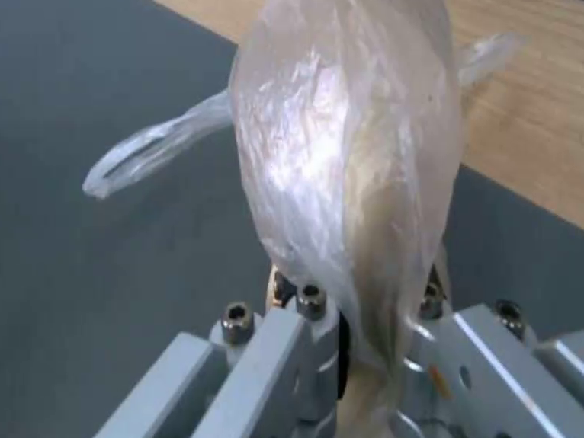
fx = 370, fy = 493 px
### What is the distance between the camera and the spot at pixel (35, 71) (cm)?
around 22.3 centimeters

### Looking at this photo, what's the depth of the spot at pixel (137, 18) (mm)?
around 240 millimeters

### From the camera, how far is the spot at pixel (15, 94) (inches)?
around 8.4 inches

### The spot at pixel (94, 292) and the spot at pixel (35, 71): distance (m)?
around 0.132 meters

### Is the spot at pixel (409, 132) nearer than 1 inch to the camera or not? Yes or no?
no

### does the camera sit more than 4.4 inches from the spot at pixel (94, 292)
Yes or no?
yes

